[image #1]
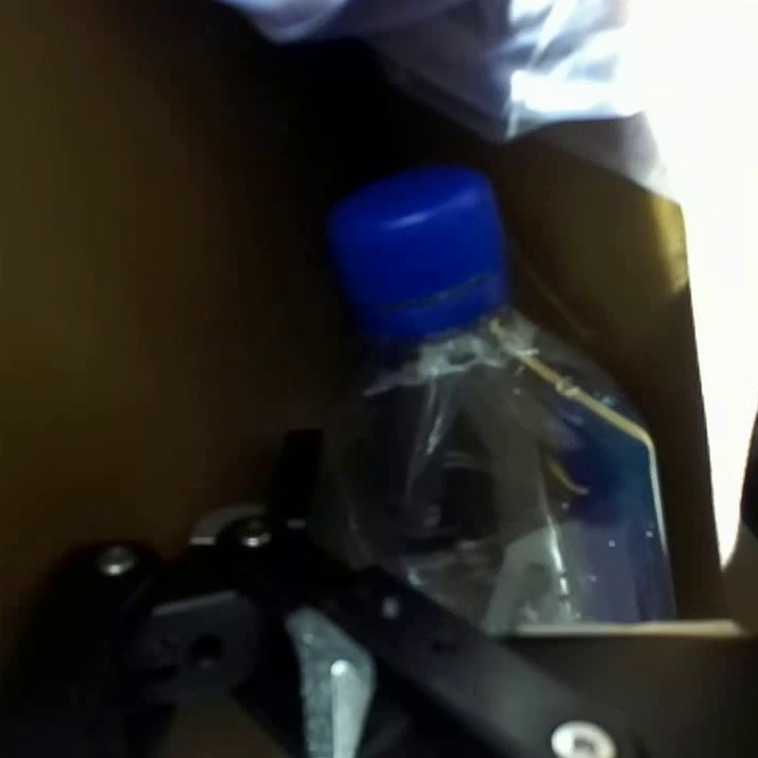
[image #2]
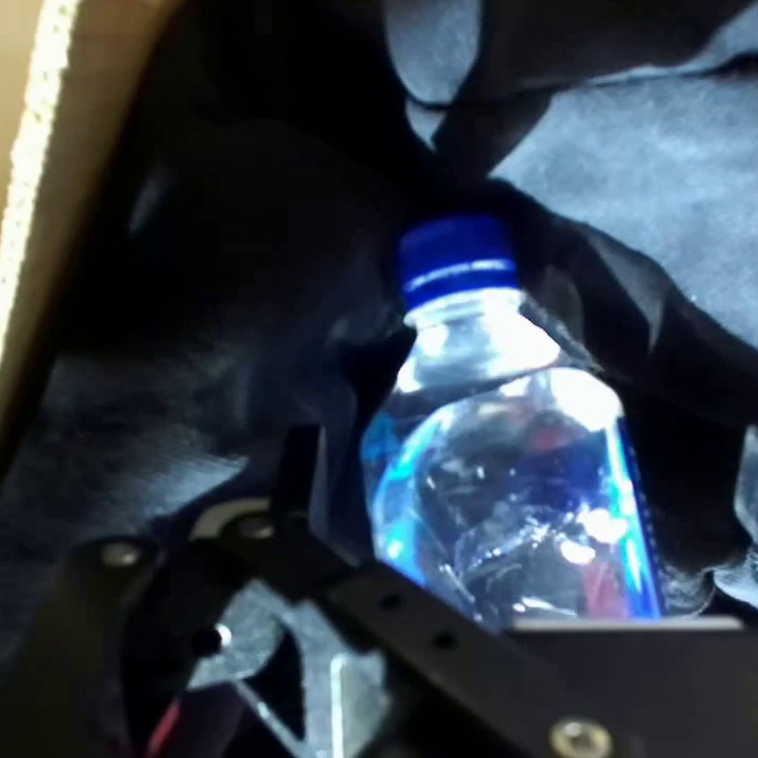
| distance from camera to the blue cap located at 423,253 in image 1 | 134 mm |
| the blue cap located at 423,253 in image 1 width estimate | 31 mm |
